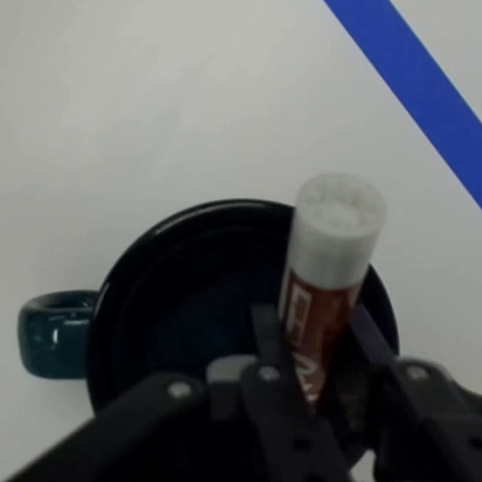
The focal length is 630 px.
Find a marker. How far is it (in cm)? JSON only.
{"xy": [328, 257], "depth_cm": 13.4}
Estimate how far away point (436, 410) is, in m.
0.112
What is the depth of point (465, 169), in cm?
28.8
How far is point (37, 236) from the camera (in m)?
0.291
